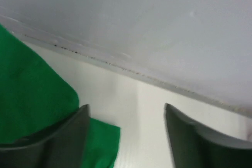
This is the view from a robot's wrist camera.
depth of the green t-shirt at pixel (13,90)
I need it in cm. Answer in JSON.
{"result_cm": 12.6}

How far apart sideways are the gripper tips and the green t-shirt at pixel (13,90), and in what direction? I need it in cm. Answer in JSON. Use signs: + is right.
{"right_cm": -8.6}

